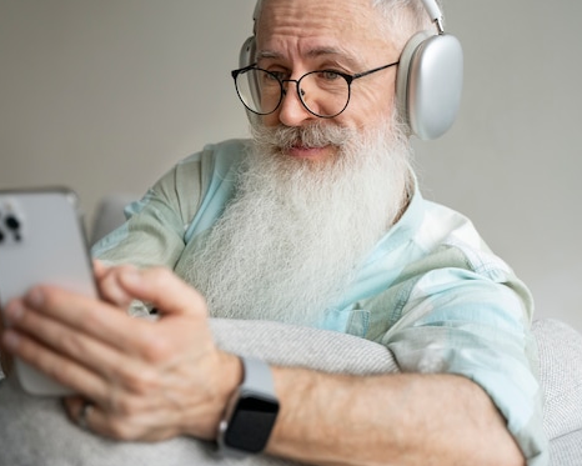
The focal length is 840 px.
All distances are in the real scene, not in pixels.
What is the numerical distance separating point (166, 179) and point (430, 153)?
1421mm

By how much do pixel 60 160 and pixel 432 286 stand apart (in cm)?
306

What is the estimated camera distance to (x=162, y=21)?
3560mm

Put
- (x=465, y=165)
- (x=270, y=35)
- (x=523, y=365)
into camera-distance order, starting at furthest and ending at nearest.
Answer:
(x=465, y=165), (x=270, y=35), (x=523, y=365)

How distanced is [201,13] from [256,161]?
6.89 ft

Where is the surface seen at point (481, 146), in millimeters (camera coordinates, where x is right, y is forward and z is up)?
(615, 2719, 279)

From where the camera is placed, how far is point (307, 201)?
4.80 ft

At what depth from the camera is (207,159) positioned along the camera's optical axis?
162 centimetres

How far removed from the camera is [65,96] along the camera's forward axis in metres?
3.92

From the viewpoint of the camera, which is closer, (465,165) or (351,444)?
(351,444)

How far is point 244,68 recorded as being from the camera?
1546 millimetres

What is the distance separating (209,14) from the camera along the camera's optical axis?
11.2 feet

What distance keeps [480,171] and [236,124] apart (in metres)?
1.05

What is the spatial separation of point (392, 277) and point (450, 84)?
0.35m

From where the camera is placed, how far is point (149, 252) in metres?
1.45

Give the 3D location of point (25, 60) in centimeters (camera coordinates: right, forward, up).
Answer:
(-129, 404, 84)

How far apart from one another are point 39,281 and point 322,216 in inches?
28.2

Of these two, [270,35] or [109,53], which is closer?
[270,35]

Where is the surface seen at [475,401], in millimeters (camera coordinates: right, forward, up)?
(211, 976, -193)

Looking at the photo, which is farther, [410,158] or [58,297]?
[410,158]

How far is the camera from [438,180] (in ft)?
9.21

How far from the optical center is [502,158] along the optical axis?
269cm

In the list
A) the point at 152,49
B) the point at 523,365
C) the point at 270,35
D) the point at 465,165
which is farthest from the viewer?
the point at 152,49
